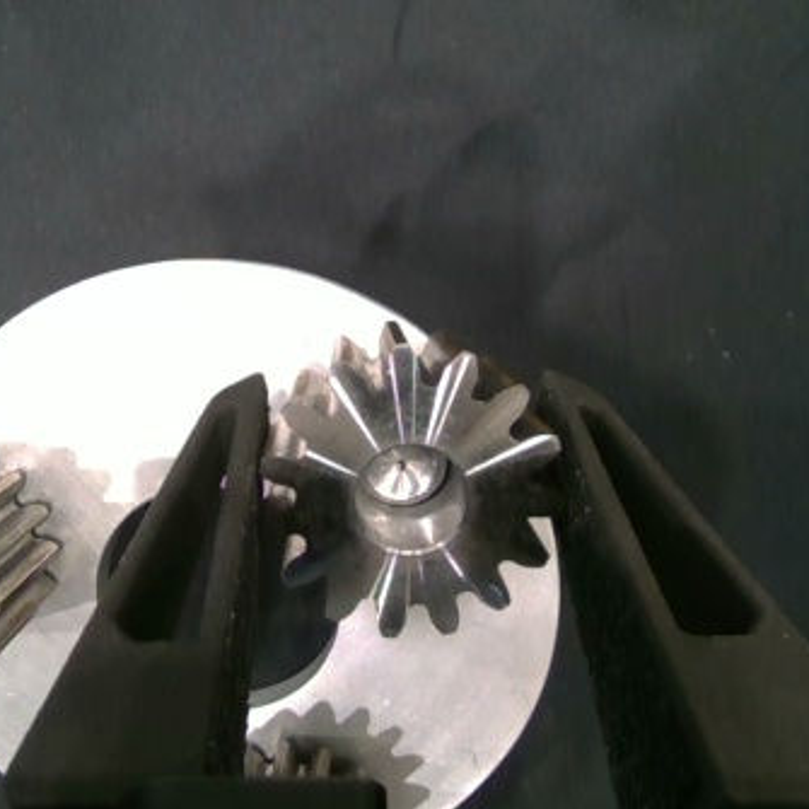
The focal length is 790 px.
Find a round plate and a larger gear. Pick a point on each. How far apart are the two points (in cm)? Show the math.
Round plate: pixel (78, 394), depth ≈ 14.8 cm
Larger gear: pixel (404, 467), depth ≈ 10.1 cm
Offset across the image ≈ 5.8 cm
Depth offset = 14.8 - 10.1 = 4.7 cm
Total distance = √(offset across the image² + depth offset²) = √(5.8² + 4.7²) = 7.5 cm
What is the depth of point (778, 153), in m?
0.136
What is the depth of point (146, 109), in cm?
14.5
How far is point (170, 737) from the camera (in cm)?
6.7
